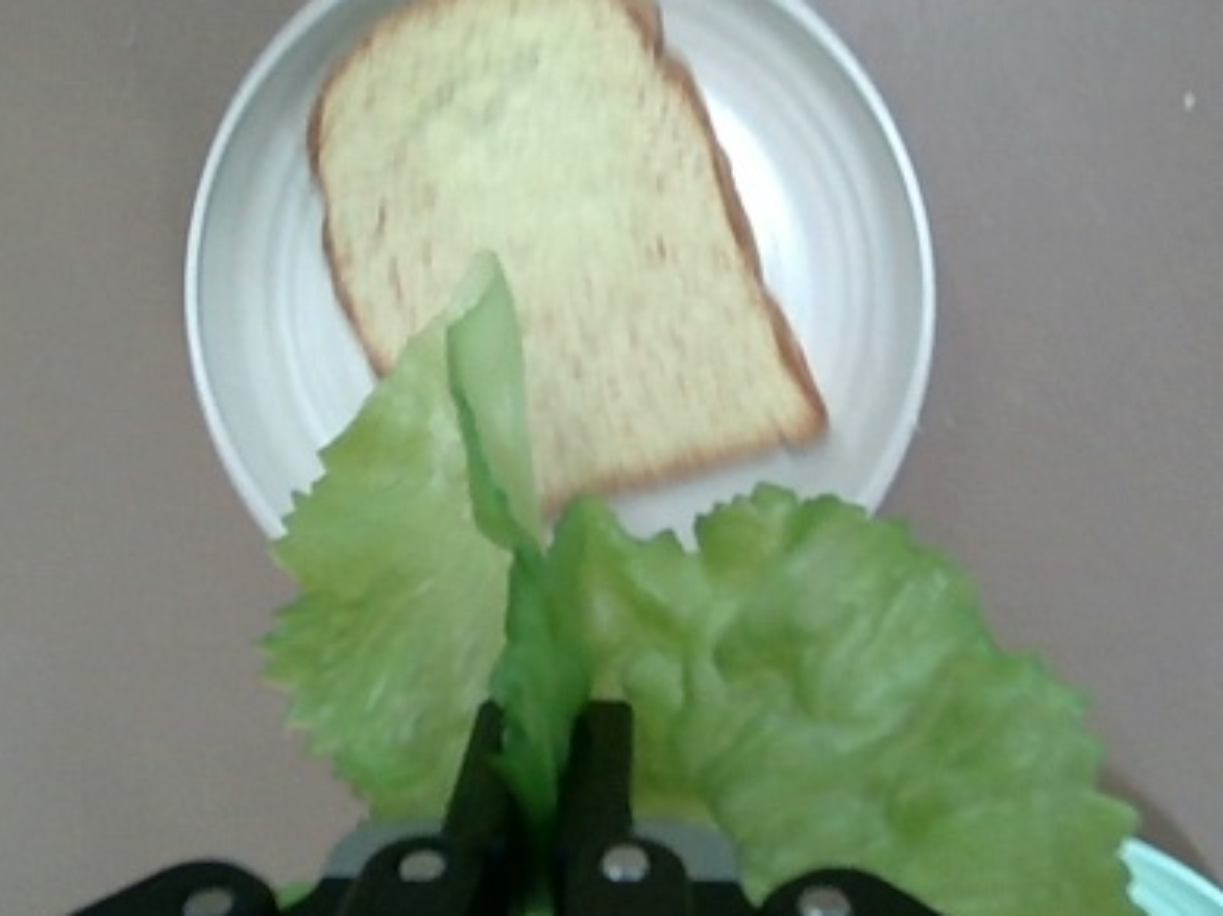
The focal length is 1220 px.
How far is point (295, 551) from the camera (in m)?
0.172
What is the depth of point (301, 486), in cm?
32.9
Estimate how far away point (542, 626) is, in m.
0.156
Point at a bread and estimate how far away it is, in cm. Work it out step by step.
Pixel: (517, 114)
Endpoints: (355, 321), (730, 172)
Size in the image = sqrt((730 - 355)**2 + (321 - 172)**2) = 404 px
True size ~ 10.7 cm
Distance = focal length * true size / size in the image = 1220 * 10.7 / 404 = 32.3 cm
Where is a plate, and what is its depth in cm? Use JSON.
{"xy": [802, 120], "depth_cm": 32.0}
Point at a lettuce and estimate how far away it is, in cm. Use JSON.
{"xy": [808, 667], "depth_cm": 15.9}
